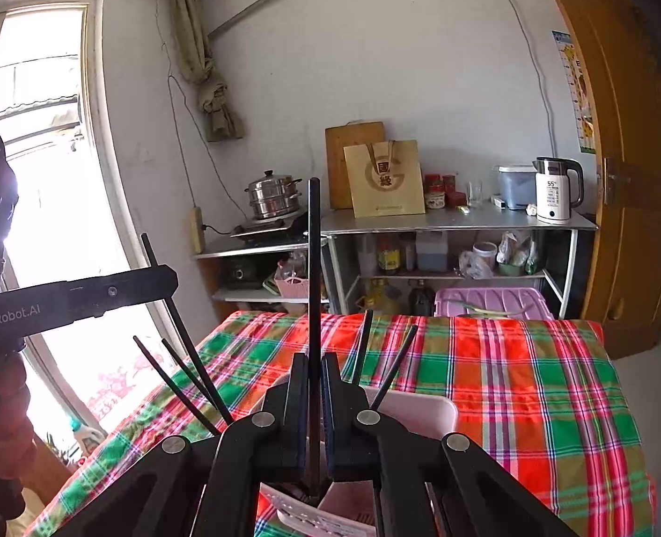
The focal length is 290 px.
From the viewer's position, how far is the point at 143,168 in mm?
1078

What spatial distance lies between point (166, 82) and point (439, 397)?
1.686m

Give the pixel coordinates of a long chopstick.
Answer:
[314,266]

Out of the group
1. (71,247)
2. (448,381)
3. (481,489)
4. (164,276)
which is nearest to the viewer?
(481,489)

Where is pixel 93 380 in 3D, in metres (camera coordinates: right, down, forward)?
(-1.690, 0.773, 1.425)

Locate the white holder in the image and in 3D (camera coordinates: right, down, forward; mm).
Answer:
(327, 521), at (2, 178, 146)

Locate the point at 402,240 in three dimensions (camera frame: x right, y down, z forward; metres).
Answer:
(0.357, -0.142, 1.390)

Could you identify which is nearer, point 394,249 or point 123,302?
point 123,302

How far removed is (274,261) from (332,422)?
1405 millimetres

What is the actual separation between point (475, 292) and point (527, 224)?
473 millimetres

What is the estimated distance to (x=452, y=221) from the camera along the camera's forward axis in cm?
101.2

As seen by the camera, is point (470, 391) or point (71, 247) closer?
point (470, 391)

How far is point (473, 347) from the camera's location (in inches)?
15.77

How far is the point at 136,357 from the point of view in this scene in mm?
1672

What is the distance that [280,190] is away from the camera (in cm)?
130.5

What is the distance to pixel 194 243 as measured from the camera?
53.97 inches

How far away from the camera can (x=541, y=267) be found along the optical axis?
1.156 m

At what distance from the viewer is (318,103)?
1361 millimetres

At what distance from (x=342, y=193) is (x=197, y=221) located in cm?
76.1
